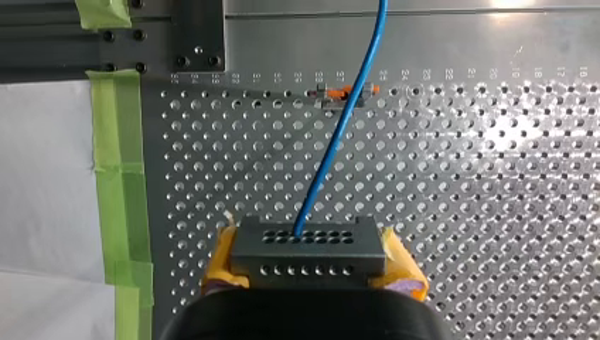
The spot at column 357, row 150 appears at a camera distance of 41.1 cm.
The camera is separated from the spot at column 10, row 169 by 44.0 cm.
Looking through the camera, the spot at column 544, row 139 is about 39.9 cm away.
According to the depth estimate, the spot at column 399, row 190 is 41.6 cm from the camera.
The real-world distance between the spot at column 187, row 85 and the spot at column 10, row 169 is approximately 20.7 cm.
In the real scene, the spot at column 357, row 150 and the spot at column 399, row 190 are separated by 5.7 cm, point to point.
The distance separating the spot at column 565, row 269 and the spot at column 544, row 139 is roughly 13.0 cm.
